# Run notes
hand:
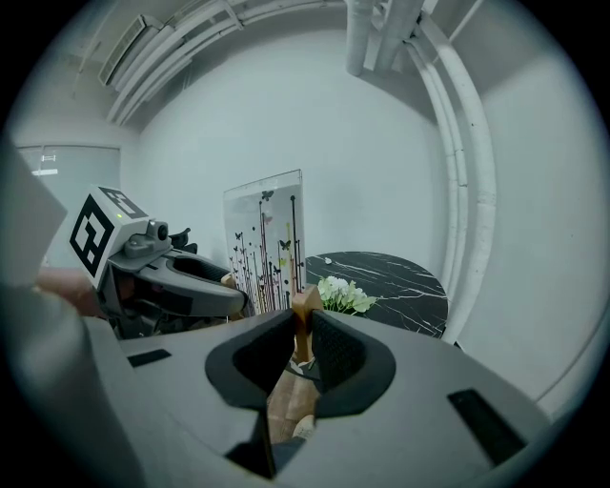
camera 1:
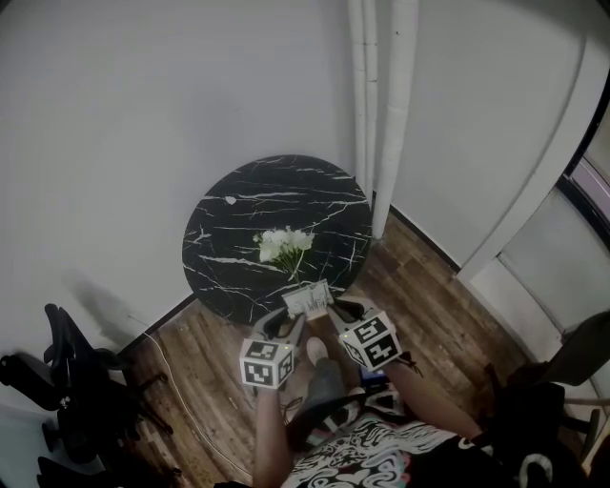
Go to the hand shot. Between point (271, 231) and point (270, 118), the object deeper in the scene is point (270, 118).
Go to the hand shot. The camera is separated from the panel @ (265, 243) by twelve centimetres.
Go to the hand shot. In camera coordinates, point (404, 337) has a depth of six centimetres.
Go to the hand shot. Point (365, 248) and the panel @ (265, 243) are ninety centimetres apart.
